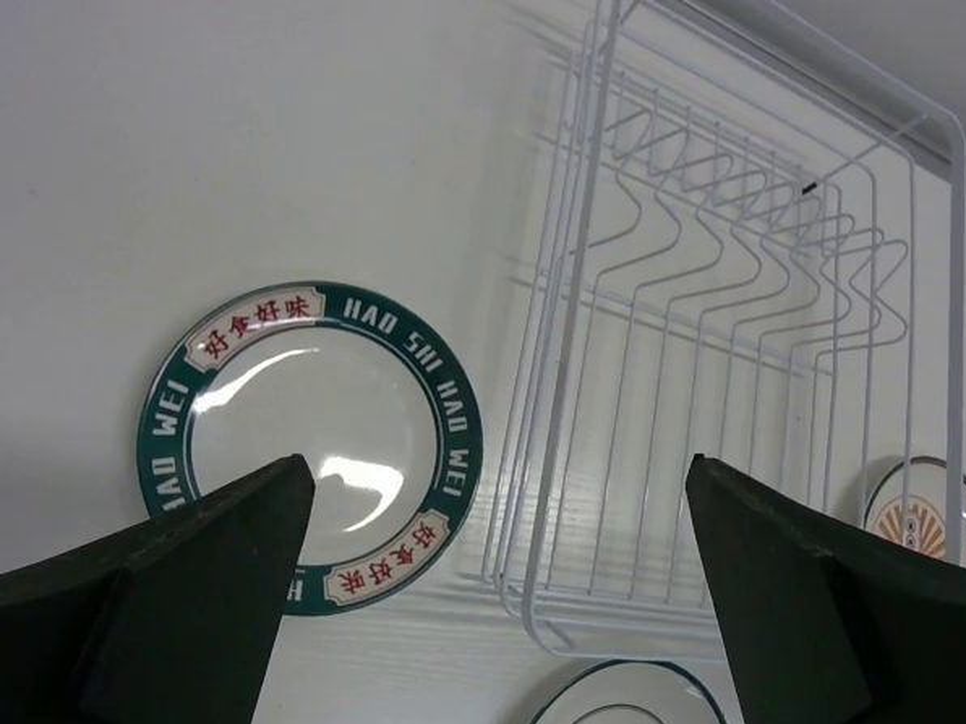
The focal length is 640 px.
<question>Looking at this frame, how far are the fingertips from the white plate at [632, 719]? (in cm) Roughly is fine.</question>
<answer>34</answer>
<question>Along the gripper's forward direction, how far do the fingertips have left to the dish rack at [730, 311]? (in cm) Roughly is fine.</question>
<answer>29</answer>
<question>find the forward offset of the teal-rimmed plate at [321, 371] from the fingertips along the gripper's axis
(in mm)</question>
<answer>157</answer>
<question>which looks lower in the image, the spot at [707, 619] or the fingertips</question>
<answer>the spot at [707, 619]</answer>
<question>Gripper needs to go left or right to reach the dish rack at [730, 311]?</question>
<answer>right</answer>
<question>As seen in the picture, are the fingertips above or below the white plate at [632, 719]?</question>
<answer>above</answer>
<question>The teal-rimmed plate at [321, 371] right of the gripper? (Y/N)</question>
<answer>N</answer>
